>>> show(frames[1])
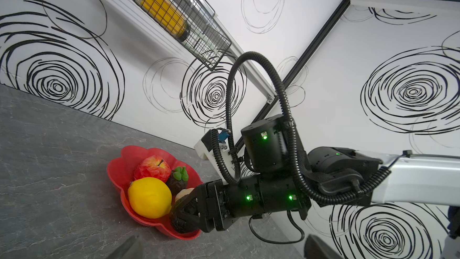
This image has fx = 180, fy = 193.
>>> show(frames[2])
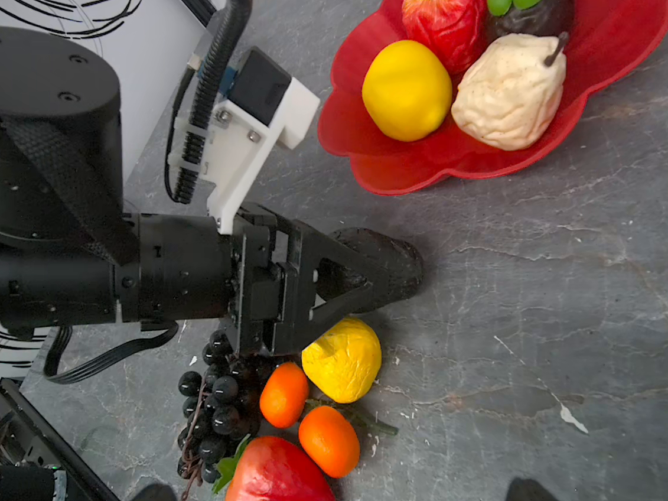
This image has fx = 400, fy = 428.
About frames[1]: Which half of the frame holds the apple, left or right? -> left
